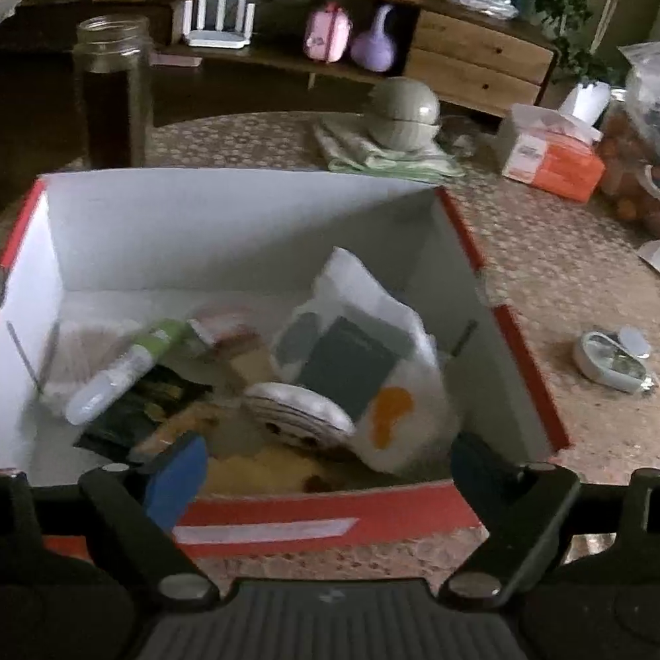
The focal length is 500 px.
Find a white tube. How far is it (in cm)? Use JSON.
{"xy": [116, 378], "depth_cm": 26.4}
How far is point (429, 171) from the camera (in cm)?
54.9
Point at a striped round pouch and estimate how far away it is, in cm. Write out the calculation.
Position in the image: (298, 418)
Edge pixels: (241, 397), (352, 435)
Size in pixels = sqrt((352 - 241)**2 + (435 - 397)**2) = 117 px
Actual size ~ 5.6 cm
Distance = focal length * actual size / size in pixels = 500 * 5.6 / 117 = 23.9 cm
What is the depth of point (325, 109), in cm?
168.2
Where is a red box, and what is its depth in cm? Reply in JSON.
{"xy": [262, 520], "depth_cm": 19.3}
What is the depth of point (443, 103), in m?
1.651
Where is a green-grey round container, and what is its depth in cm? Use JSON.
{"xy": [404, 113], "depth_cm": 51.6}
